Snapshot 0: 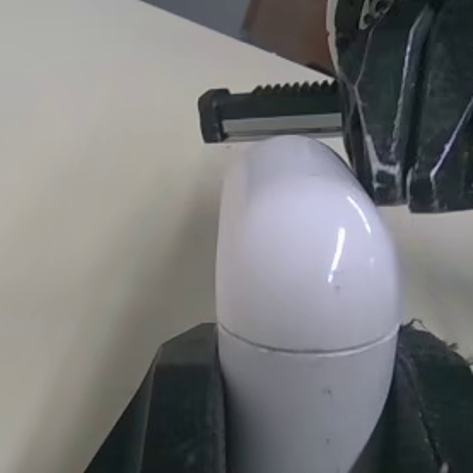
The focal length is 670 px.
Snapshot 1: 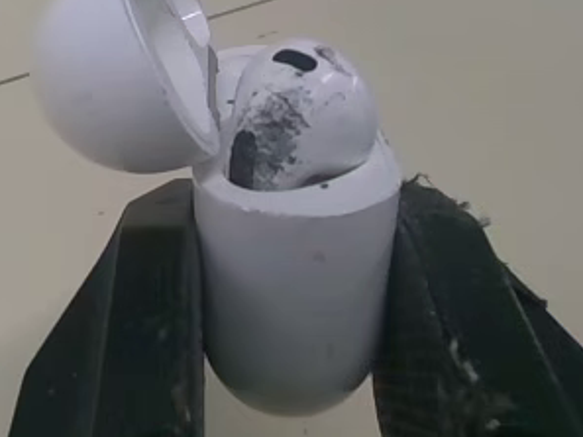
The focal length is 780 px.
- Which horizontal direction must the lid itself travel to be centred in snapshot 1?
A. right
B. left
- A
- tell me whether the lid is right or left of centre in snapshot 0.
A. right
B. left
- A
